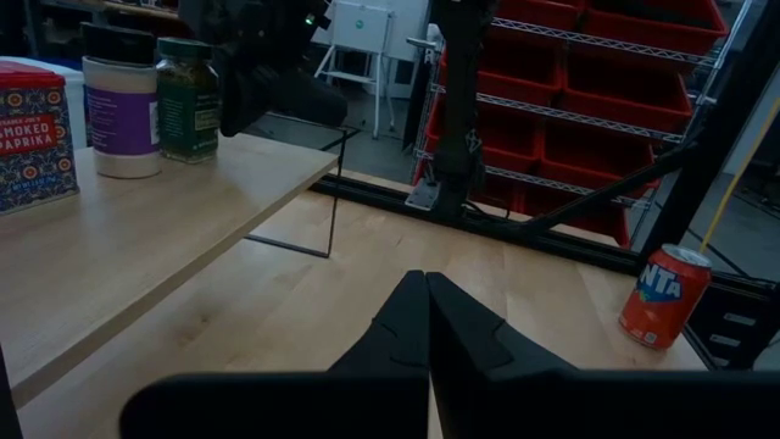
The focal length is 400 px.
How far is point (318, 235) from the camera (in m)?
0.62
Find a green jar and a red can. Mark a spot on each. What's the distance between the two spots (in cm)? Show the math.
Green jar: pixel (188, 83), depth ≈ 35.3 cm
Red can: pixel (675, 278), depth ≈ 47.2 cm
Difference in the image plane ≈ 56.0 cm
Depth difference = 47.2 − 35.3 = 11.9 cm
Distance = √(difference in the image plane² + depth difference²) = √(56.0² + 11.9²) = 57.3 cm
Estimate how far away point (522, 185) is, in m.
2.15
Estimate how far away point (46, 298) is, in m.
0.19
